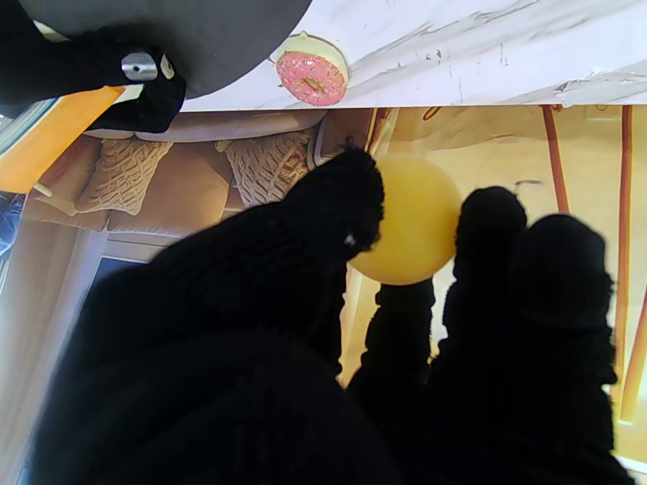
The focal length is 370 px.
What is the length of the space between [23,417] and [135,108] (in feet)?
2.984

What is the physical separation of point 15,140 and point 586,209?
0.541 metres

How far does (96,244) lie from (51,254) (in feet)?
0.496

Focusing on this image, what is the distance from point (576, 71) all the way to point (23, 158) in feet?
1.572

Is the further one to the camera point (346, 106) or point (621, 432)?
point (346, 106)

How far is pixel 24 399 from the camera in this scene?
0.838 m

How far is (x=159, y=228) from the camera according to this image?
30.47 inches

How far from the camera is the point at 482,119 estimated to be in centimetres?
52.8

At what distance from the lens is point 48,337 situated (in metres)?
0.852

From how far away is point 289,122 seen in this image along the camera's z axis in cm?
67.2

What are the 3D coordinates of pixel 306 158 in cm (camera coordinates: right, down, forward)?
(-2.7, -14.6, 64.9)

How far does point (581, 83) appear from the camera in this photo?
0.383m

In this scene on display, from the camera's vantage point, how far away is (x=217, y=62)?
0.237m

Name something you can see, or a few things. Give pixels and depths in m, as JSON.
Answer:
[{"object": "orange ping pong ball", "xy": [412, 219], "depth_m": 0.112}]

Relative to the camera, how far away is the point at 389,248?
0.114 meters

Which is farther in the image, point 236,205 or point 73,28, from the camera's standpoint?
point 236,205

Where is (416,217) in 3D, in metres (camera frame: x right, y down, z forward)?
(0.029, -0.008, 0.112)

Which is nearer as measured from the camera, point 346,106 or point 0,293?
point 346,106
